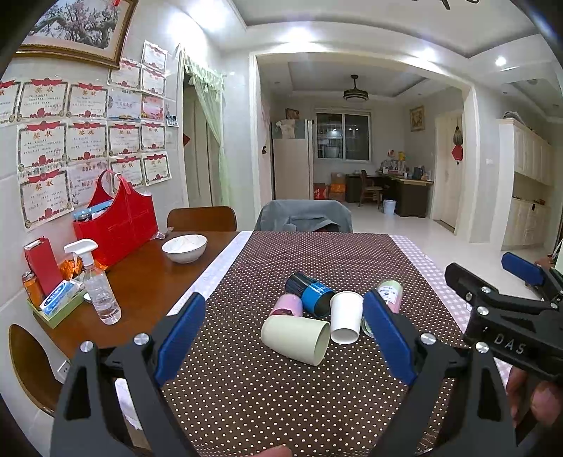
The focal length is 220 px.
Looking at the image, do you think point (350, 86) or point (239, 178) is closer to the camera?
point (239, 178)

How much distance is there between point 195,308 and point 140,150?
1.337 m

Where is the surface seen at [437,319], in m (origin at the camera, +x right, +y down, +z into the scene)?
(0.353, 0.192, 0.375)

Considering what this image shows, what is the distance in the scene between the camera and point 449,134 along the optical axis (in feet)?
9.087

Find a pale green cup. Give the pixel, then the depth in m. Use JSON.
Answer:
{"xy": [296, 339], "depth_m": 0.309}

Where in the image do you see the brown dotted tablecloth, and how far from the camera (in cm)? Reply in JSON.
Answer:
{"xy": [246, 387], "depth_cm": 27.9}

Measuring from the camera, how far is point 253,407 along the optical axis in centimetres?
24.1

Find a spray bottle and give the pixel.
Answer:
[99, 285]

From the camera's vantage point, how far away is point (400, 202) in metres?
3.676

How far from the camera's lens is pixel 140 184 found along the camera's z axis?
1.071m

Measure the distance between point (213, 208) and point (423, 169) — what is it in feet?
13.929

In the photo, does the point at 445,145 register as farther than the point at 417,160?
No

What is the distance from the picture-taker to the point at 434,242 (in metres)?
2.533

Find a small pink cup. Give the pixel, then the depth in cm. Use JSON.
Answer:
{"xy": [287, 306], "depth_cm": 39.7}

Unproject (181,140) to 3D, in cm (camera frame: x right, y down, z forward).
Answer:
(-80.4, -75.2, 145.3)

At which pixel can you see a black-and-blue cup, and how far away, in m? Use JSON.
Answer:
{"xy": [310, 294], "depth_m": 0.433}

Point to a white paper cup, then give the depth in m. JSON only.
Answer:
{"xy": [346, 316], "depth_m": 0.363}

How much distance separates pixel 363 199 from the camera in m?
4.518

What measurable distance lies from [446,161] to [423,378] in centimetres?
452.4

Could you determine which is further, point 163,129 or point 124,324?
point 163,129

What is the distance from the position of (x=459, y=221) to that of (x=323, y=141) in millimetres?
3520

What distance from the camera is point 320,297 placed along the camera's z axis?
418 millimetres

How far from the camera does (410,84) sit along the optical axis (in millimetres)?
2857
